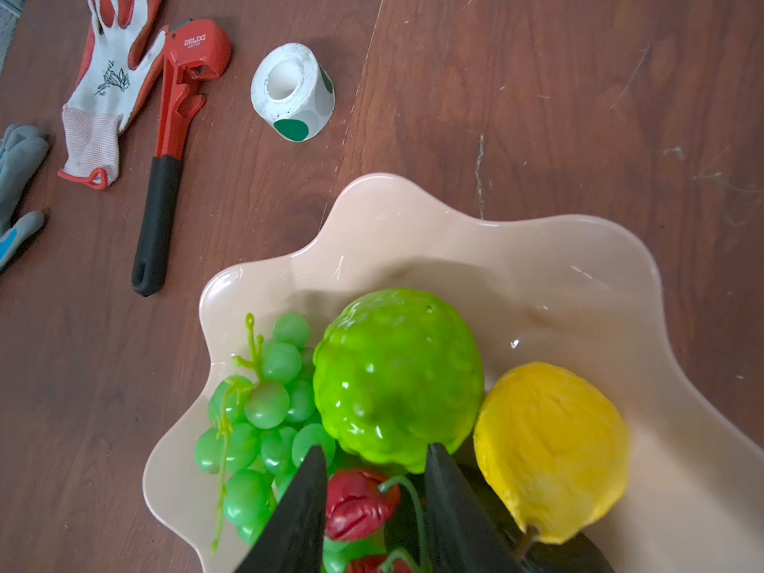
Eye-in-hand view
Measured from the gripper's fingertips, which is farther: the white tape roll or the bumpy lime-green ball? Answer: the white tape roll
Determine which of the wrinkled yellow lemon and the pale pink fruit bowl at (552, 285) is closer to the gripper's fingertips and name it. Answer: the wrinkled yellow lemon
